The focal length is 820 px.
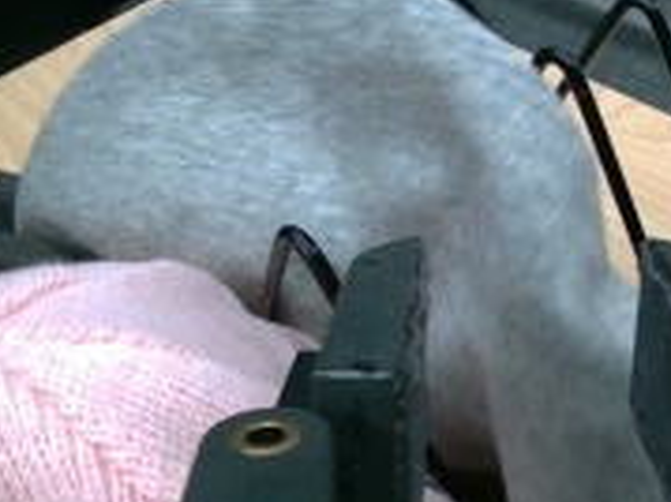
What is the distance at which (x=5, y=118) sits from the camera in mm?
493

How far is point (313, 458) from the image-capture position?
0.066 meters

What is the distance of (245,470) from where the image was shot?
6.5 centimetres

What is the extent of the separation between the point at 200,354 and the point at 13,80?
0.470 metres

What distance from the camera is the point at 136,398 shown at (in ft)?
0.293

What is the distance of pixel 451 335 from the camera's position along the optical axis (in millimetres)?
115

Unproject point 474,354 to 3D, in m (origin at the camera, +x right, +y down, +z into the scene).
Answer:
(0.019, 0.014, 0.110)

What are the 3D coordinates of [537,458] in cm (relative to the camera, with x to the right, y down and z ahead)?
(2.5, 2.5, 9.7)

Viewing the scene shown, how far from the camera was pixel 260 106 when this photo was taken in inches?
6.43

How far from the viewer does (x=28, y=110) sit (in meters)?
0.493

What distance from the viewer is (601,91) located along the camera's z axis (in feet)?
1.362

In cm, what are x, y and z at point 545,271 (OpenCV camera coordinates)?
(2.5, 0.2, 9.5)

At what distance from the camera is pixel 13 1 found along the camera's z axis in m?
1.405
